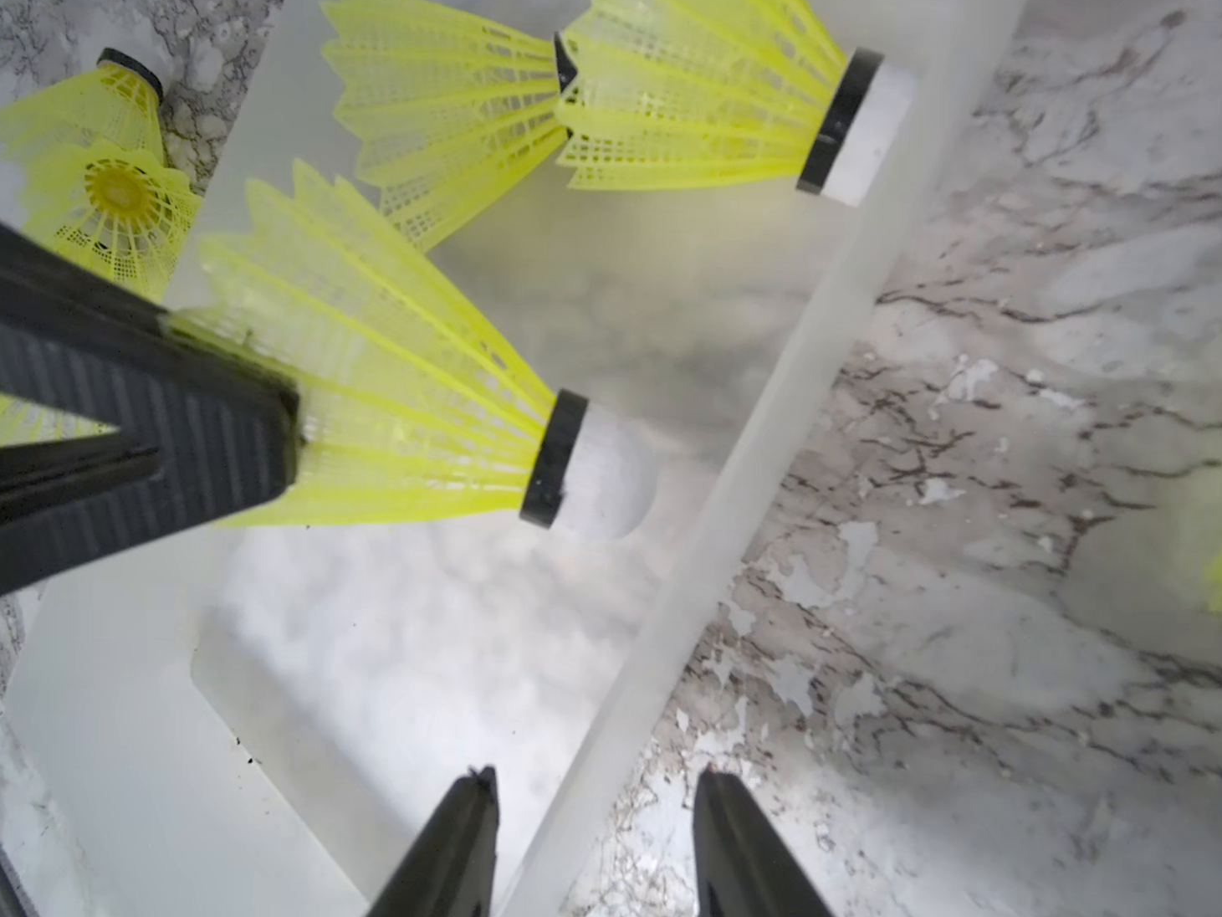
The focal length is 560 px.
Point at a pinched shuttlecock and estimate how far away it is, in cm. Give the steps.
Position in the image: (718, 93)
Edge pixels: (572, 84), (909, 104)
Size in the image = √((909 − 572)² + (104 − 84)²) = 338 px
Real size ≈ 6.9 cm
Distance from the camera = focal length × real size ÷ size in the image = 560 × 6.9 ÷ 338 = 11.4 cm
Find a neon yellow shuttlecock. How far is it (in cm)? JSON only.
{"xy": [450, 96], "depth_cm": 14.3}
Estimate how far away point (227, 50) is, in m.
0.260
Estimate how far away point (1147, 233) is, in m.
0.118
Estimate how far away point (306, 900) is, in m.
0.180
